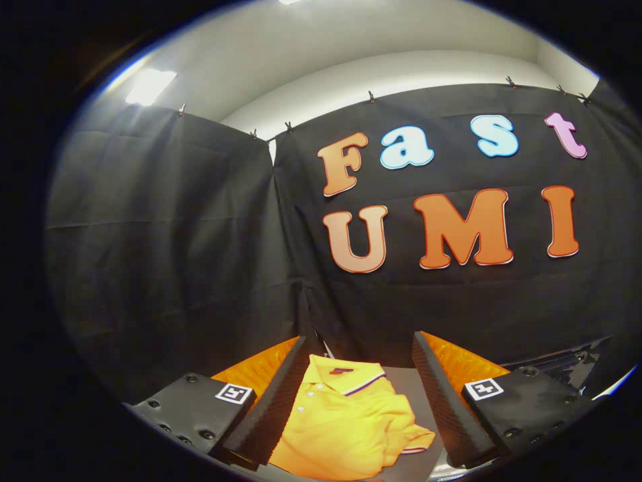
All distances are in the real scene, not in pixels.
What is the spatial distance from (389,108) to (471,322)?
4.039 feet

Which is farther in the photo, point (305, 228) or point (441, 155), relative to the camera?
point (305, 228)

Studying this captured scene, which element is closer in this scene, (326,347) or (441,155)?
(441,155)

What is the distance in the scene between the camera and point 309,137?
1.133m

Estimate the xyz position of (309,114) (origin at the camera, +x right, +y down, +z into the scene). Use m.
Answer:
(-0.117, -0.933, 1.174)

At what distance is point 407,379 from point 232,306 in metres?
0.717

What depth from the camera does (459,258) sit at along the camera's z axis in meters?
0.701

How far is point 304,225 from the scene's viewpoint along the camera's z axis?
45.47 inches

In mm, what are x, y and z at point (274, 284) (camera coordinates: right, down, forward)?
(-233, 241, 1023)

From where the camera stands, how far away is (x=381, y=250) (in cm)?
89.6

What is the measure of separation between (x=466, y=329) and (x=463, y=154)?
85.8 cm

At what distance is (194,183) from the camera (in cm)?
73.2

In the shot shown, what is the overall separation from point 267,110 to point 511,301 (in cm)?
217.5

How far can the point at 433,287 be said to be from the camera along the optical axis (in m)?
0.771

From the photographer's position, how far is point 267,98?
1513 mm

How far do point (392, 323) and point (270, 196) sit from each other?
0.950 meters

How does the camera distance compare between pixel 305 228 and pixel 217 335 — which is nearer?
pixel 217 335

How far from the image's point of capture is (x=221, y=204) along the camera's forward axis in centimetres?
84.6

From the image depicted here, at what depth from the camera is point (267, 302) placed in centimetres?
96.1

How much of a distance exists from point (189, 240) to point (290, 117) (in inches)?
45.91

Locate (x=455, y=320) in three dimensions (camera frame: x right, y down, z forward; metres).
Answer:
(0.544, 0.386, 0.714)
